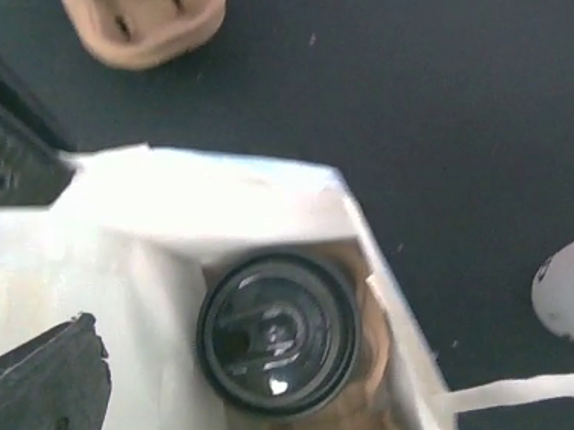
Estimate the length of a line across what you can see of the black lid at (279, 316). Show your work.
Real size ≈ 8.4 cm
Endpoints: (279, 252), (279, 417)
Size in the image = 417 - 252 = 165 px
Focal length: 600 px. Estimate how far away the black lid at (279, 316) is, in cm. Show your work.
Depth = focal length · real size / size in the image = 600 · 8.4 / 165 = 30.5 cm
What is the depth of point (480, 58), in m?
0.509
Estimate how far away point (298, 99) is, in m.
0.474
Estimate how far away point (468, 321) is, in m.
0.434
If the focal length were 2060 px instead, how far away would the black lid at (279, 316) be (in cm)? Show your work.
Depth = focal length · real size / size in the image = 2060 · 8.4 / 165 = 104.9 cm
